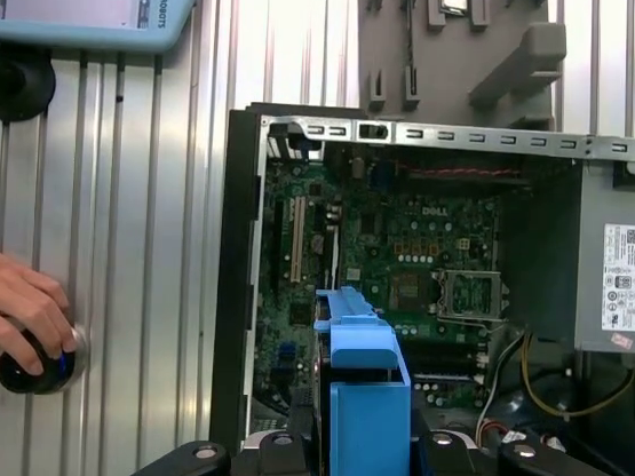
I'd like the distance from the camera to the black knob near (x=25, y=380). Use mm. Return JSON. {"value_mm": 431}
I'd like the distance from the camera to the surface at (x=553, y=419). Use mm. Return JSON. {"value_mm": 446}
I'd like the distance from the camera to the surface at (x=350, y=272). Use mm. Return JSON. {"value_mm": 466}
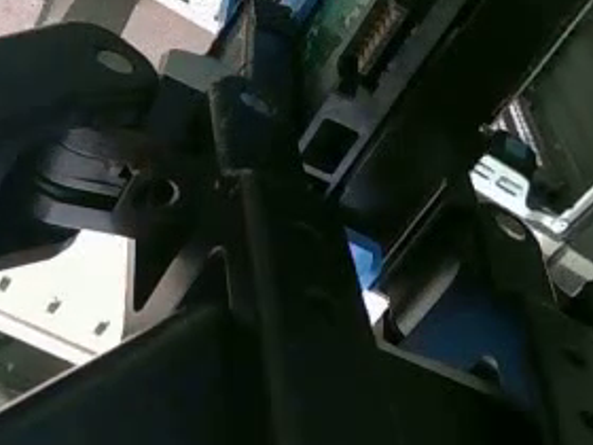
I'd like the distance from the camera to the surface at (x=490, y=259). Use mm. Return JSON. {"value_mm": 116}
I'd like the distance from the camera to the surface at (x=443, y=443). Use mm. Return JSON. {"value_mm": 83}
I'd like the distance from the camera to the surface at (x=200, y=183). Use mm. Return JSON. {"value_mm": 111}
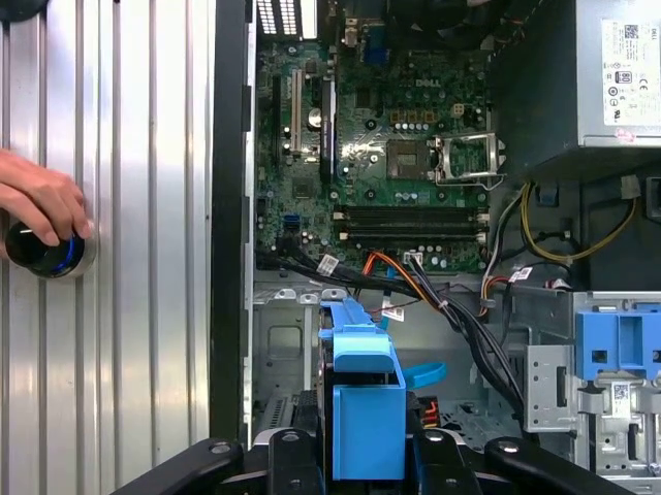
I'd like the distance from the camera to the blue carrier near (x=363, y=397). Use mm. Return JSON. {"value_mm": 115}
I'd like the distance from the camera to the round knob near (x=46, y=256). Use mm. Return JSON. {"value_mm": 391}
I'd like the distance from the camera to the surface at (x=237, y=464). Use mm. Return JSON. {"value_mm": 104}
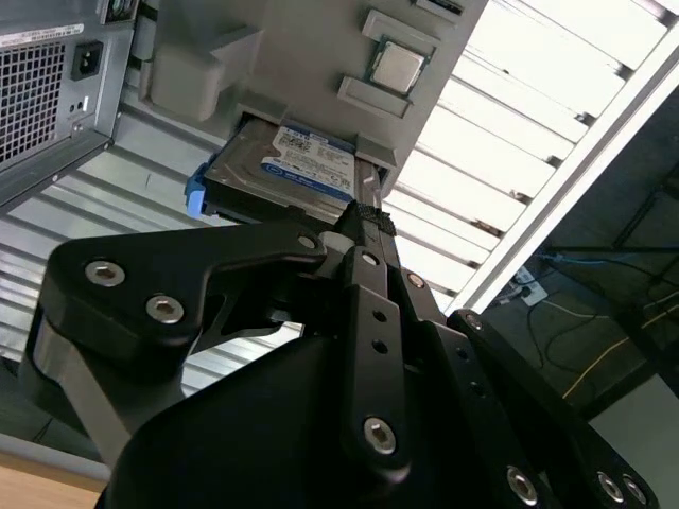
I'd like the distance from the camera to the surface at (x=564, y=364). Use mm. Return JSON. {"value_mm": 1605}
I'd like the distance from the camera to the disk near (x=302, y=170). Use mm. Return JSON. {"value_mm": 263}
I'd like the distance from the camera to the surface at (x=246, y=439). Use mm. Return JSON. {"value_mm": 61}
